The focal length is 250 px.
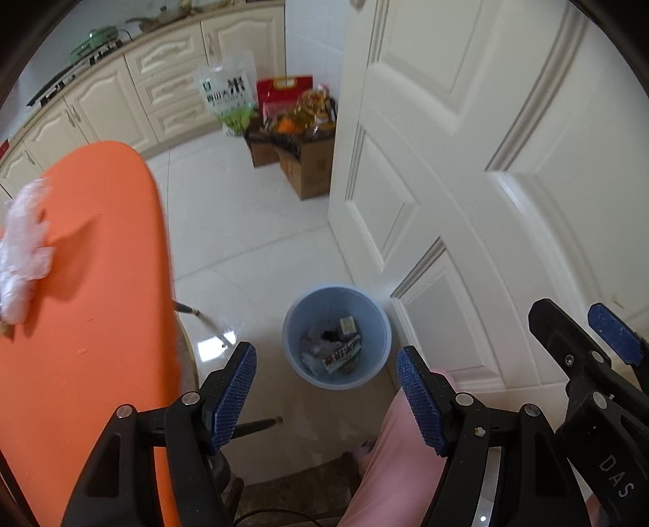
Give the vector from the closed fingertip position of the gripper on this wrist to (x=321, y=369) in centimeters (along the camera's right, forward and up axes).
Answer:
(-1.1, 64.8, -22.7)

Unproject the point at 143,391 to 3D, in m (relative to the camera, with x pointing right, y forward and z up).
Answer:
(-0.096, 0.103, -0.056)

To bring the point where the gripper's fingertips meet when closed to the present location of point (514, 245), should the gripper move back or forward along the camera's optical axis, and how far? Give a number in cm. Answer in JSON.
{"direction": "forward", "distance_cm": 10.6}

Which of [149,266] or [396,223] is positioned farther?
[396,223]

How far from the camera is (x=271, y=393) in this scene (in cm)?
77.9

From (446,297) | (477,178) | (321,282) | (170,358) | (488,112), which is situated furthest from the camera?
(321,282)

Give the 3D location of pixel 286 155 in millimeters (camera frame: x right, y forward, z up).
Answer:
(-150, 893, 505)

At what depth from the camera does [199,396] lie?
0.075 meters

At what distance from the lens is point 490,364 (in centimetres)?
33.3

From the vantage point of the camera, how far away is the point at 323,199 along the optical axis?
1.087 m

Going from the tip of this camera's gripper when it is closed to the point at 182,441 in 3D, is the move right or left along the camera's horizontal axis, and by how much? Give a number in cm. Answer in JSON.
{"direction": "left", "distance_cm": 4.0}

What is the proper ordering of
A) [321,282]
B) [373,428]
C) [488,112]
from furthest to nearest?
[321,282]
[373,428]
[488,112]

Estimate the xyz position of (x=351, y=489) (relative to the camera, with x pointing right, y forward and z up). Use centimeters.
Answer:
(8.6, 63.9, -66.1)

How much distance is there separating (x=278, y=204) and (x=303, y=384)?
0.746 m

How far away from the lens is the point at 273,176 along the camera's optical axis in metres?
1.137

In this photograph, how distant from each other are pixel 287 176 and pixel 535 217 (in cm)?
109.9

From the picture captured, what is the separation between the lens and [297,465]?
2.254 feet

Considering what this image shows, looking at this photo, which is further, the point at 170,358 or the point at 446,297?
the point at 446,297

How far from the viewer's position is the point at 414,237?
459 mm

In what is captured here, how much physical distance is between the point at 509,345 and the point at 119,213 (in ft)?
1.503

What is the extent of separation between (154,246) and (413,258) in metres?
0.452

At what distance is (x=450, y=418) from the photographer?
69 mm

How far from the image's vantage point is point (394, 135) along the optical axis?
390 millimetres

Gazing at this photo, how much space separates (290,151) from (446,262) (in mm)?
741

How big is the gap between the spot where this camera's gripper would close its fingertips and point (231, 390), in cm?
5.8

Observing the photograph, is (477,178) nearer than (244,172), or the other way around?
(477,178)

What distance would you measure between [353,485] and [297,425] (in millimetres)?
289
